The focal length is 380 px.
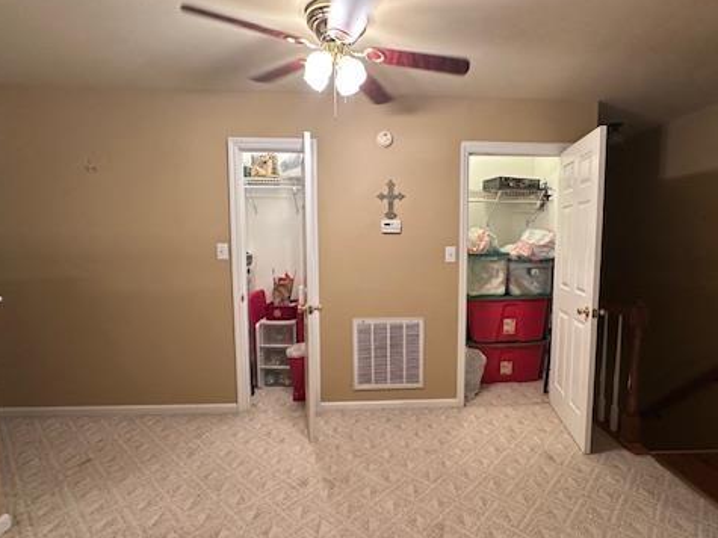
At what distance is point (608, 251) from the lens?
385 cm

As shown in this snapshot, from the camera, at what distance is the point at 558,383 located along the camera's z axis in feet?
8.43

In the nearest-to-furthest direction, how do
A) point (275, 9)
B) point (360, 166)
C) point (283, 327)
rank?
point (275, 9) < point (360, 166) < point (283, 327)

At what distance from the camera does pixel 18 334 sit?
117 inches

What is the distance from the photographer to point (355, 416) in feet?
9.03

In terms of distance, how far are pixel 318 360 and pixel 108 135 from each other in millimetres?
2110

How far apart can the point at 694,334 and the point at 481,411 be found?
1.83 meters

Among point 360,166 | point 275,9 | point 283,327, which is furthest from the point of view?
point 283,327

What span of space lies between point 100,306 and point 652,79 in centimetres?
398

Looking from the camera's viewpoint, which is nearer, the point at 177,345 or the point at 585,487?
the point at 585,487

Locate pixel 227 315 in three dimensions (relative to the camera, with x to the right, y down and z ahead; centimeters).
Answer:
(-93, 34, 289)

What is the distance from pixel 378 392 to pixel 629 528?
1694mm

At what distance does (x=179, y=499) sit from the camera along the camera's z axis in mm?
1999

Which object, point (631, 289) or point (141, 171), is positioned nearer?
point (141, 171)

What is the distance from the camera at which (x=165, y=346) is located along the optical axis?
2.93 metres

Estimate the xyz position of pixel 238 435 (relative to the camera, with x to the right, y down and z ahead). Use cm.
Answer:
(-77, 110, 259)

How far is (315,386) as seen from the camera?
8.81 ft

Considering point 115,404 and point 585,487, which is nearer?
point 585,487

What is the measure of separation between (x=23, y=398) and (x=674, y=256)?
5.17m

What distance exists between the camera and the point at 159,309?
115 inches

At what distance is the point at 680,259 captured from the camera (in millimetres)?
2858

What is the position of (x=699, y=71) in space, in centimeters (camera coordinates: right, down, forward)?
(202, -117, 202)

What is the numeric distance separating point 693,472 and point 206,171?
3.55 m
